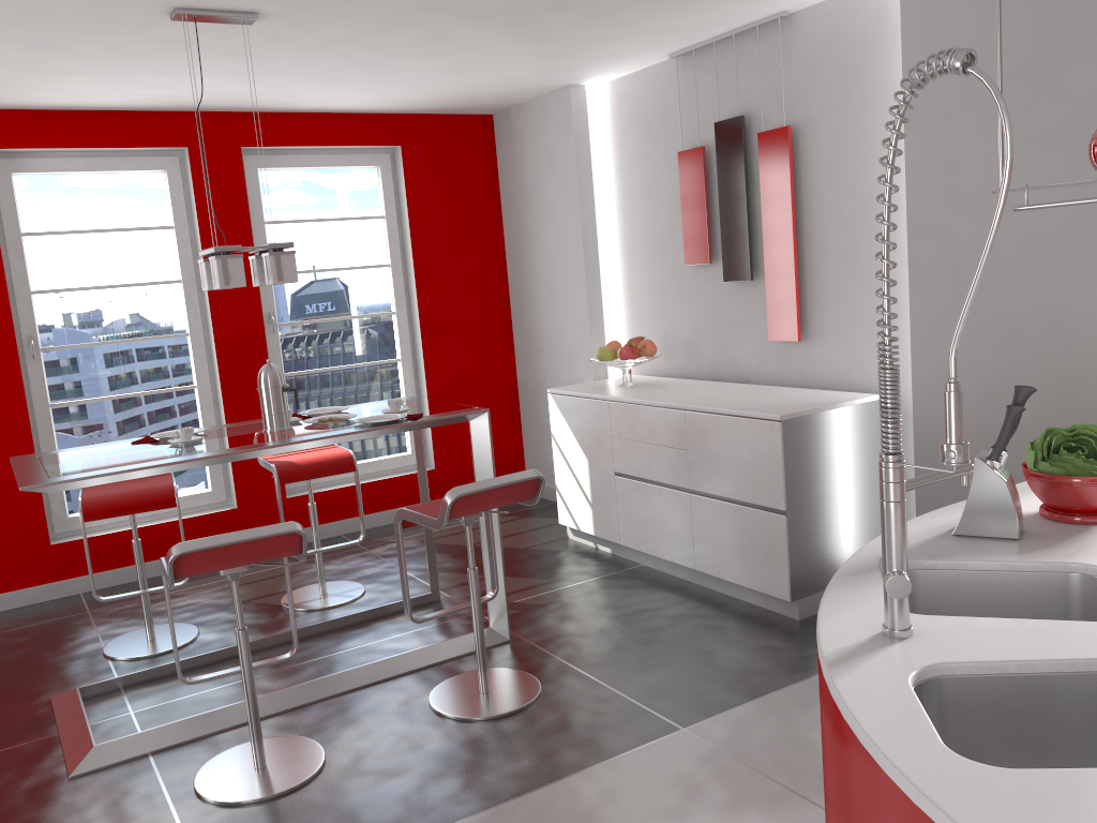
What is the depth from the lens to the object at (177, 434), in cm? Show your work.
Edges: (153, 437), (204, 431)
Physical span across the view: about 20.9 cm
Span in pixels = sqrt((204 - 153)^2 + (437 - 431)^2) = 51 px
Focal length: about 950 px
Depth = focal length * physical span / span in pixels = 950 * 20.9 / 51 = 389.3 cm
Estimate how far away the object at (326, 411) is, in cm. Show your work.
Edges: (297, 413), (347, 408)
Physical span across the view: about 22.2 cm
Span in pixels = sqrt((347 - 297)^2 + (413 - 408)^2) = 50 px
Depth = focal length * physical span / span in pixels = 950 * 22.2 / 50 = 421.8 cm
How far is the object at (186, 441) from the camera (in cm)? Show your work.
Edges: (167, 442), (205, 438)
Physical span across the view: about 14.7 cm
Span in pixels = sqrt((205 - 167)^2 + (442 - 438)^2) = 38 px
Depth = focal length * physical span / span in pixels = 950 * 14.7 / 38 = 367.5 cm
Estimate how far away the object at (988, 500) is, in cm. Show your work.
Edges: (984, 449), (984, 537)
Physical span across the view: about 19.2 cm
Span in pixels = 537 - 449 = 88 px
Depth = focal length * physical span / span in pixels = 950 * 19.2 / 88 = 207.3 cm
